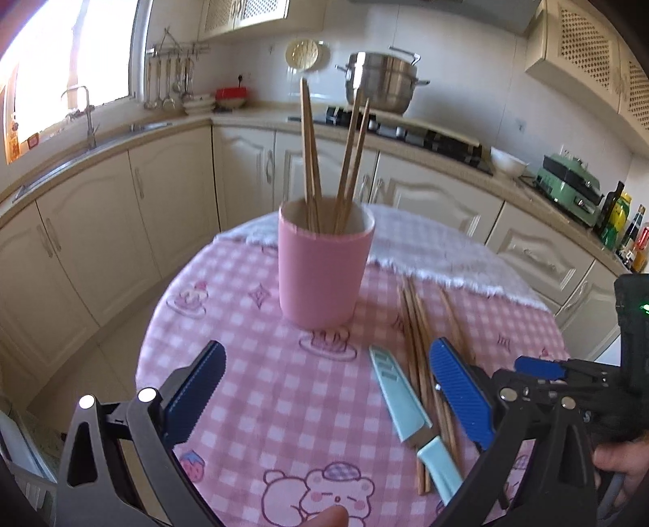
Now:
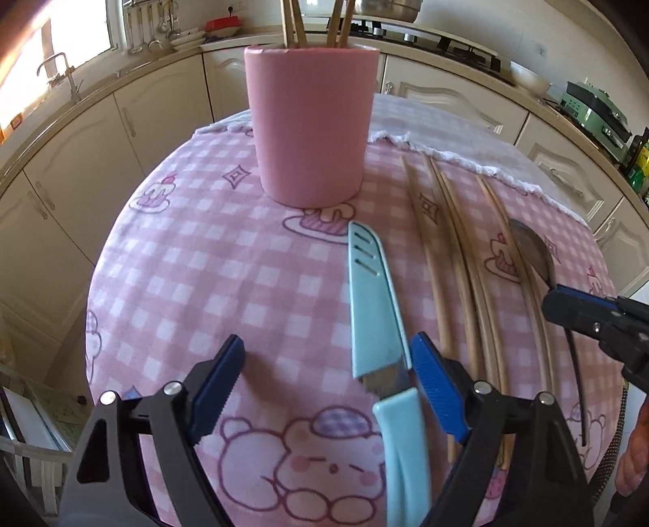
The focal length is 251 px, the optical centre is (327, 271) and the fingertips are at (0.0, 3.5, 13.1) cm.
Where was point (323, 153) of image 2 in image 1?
[331, 300]
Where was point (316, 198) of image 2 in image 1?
[323, 324]
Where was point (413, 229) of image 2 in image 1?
[390, 346]
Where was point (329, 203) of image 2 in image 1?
[331, 325]
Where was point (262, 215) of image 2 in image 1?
[283, 334]
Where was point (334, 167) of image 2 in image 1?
[337, 307]
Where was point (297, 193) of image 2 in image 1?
[309, 321]
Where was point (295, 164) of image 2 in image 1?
[310, 305]
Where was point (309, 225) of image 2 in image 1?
[318, 345]
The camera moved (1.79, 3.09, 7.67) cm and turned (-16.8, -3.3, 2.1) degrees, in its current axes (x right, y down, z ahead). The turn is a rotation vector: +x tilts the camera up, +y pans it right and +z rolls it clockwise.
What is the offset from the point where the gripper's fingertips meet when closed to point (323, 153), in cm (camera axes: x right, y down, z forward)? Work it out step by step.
Same point in image 1: (331, 300)
Lens distortion: too large to triangulate
Depth by eye ≈ 13.8 cm
Right of the camera ≈ -0.2 cm
Down from the camera ≈ -7.0 cm
From the fingertips = (right, down, depth) - fingertips = (-0.2, -7.0, 13.8) - (0.0, 3.5, 13.1) = (-0.2, -10.5, 0.7) cm
Between the fingers? no
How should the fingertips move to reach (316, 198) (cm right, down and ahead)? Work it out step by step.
Same point in image 1: (323, 324)
Lens distortion: too large to triangulate
Depth by eye ≈ 16.5 cm
Right of the camera ≈ -0.7 cm
Down from the camera ≈ -5.0 cm
From the fingertips = (right, down, depth) - fingertips = (-0.7, -5.0, 16.5) - (0.0, 3.5, 13.1) = (-0.7, -8.5, 3.4) cm
Between the fingers? no
